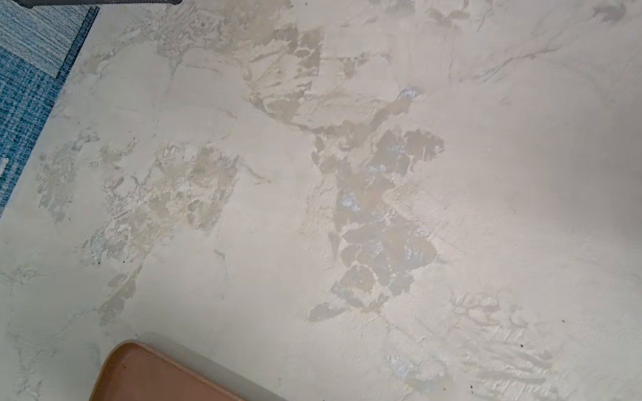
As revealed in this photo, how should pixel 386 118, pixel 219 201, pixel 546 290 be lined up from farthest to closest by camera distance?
pixel 219 201 → pixel 386 118 → pixel 546 290

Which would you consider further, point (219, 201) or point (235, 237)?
point (219, 201)

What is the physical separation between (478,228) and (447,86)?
121mm

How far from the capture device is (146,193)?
51.2cm

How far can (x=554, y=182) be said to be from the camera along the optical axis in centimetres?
26.6

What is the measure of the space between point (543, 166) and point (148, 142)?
1.472ft

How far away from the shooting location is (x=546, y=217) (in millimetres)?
261

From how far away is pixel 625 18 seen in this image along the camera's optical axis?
27.7 cm

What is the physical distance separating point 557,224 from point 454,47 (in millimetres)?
172

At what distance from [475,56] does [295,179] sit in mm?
187

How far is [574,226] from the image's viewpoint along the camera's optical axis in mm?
250

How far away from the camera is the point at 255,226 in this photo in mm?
403

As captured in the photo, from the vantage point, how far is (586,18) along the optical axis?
294mm

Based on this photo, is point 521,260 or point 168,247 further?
point 168,247

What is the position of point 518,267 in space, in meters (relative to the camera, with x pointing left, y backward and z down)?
(-0.134, -0.260, 0.042)

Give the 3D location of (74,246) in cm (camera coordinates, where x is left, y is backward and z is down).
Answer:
(29.0, -55.1, 5.5)

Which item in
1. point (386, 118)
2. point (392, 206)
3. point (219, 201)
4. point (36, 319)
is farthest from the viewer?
point (36, 319)

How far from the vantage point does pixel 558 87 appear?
0.287 metres

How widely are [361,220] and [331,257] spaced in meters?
0.038

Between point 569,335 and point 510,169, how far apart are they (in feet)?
0.378

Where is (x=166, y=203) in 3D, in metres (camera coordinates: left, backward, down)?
(0.162, -0.485, 0.005)

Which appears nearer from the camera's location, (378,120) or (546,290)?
(546,290)

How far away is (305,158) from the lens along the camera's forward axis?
0.397 metres
